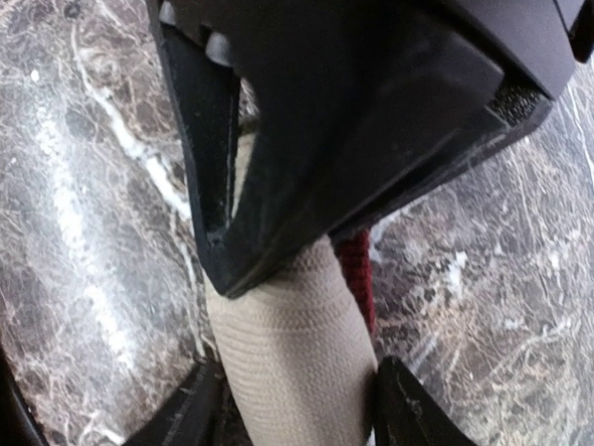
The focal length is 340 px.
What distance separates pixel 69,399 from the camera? ~8.4 cm
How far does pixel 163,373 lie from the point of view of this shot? ~9.4 cm
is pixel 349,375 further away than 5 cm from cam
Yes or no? yes
